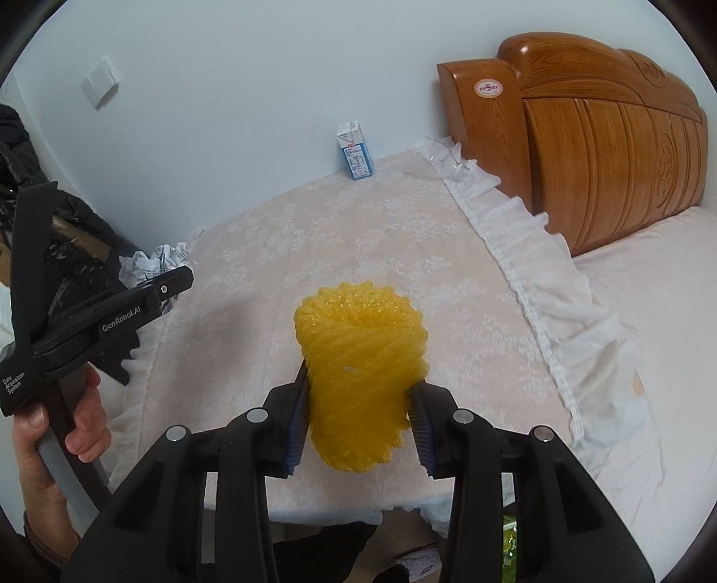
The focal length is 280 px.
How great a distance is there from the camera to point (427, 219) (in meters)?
0.386

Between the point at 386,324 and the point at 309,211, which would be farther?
the point at 309,211

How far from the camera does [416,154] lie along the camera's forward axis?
0.511 metres

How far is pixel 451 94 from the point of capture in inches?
14.86

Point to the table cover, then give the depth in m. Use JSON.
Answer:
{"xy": [537, 278], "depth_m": 0.257}

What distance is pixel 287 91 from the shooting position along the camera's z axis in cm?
40.4

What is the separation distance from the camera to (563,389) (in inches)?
7.34

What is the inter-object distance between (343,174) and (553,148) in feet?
1.461

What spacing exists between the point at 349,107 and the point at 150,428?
0.666 metres

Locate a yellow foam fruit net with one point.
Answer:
(363,359)

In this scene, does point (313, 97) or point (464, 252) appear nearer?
point (464, 252)

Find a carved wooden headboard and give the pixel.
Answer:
(597,135)

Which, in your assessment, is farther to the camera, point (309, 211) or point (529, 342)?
point (309, 211)

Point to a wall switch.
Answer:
(100, 85)

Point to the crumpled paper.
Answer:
(153, 259)

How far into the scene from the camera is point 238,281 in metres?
0.437

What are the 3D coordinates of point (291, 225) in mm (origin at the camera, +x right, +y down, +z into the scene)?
(-119, -127, 482)

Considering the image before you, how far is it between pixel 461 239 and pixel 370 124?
325 mm

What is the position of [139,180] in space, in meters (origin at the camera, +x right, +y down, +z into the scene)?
(-0.517, -0.274, 0.460)

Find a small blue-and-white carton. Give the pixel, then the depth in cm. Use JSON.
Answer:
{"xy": [355, 150], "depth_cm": 46.0}

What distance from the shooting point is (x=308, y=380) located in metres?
0.105

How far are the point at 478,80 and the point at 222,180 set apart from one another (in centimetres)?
55.6

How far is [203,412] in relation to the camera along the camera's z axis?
29.8 cm
